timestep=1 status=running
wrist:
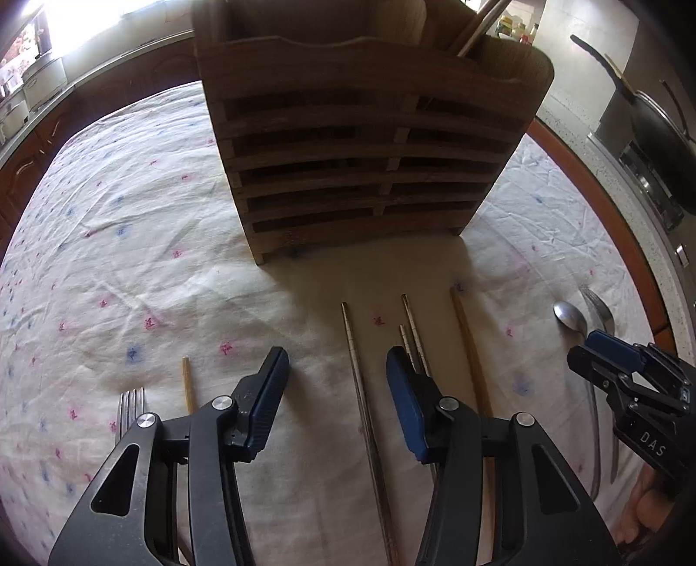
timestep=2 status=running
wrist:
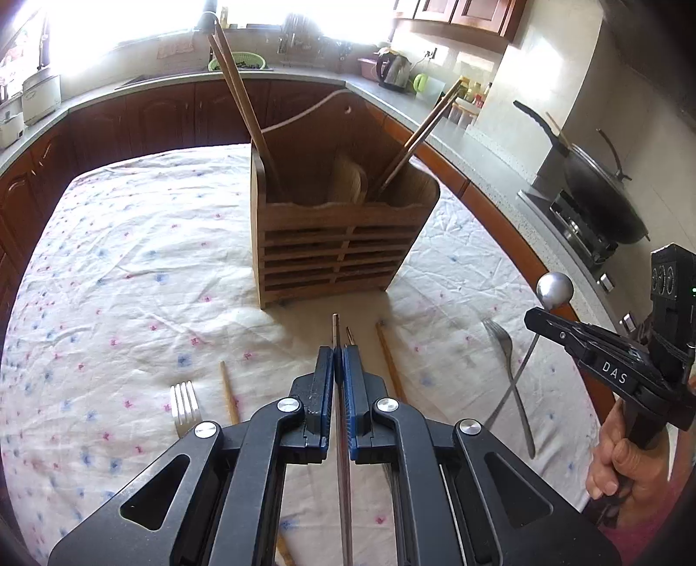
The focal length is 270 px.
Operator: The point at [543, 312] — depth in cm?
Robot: roughly 16.6 cm
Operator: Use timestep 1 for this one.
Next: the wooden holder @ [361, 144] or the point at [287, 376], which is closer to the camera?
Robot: the wooden holder @ [361, 144]
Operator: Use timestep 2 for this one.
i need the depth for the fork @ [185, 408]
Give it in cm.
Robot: roughly 17.2 cm
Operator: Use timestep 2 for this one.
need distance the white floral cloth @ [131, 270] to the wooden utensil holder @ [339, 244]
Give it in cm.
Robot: roughly 23.3 cm
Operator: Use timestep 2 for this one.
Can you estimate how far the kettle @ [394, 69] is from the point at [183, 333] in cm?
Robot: roughly 153.9 cm
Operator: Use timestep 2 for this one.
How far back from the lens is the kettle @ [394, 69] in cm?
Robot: roughly 106.9 cm
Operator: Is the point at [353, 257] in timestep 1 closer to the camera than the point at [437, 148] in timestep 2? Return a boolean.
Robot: true
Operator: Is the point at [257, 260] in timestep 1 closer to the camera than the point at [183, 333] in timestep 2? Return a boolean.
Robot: true
